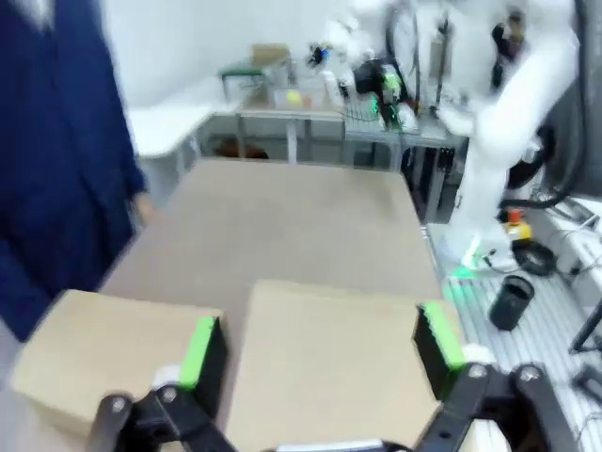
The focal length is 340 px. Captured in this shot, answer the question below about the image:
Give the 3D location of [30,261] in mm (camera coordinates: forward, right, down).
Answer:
(443, -453, 51)

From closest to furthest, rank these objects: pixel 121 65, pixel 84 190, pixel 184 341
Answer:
pixel 184 341
pixel 84 190
pixel 121 65

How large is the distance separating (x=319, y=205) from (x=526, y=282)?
0.503 meters

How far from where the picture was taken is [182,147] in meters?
1.215

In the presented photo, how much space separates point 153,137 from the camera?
1203 mm

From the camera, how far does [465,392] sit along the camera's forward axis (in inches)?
3.10

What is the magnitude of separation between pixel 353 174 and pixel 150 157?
68.3 centimetres

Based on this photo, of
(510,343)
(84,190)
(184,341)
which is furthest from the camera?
(510,343)

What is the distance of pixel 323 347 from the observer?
37.1 centimetres

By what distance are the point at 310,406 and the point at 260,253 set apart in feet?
1.142

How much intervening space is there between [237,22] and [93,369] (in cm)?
355.1

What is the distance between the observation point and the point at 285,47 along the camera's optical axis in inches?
108.69

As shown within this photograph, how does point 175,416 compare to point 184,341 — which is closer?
point 175,416

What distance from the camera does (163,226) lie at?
2.242 ft

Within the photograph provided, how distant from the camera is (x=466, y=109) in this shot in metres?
2.052

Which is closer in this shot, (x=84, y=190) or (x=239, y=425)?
(x=239, y=425)

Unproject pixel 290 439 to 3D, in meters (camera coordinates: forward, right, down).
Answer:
(0.280, -0.010, 0.195)

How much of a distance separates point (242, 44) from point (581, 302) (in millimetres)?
3515

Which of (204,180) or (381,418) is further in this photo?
(204,180)

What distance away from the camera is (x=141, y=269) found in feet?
1.878

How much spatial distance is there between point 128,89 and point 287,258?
2.326m

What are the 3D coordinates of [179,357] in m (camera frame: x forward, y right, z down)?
(0.330, -0.129, 0.134)

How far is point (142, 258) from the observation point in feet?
1.957
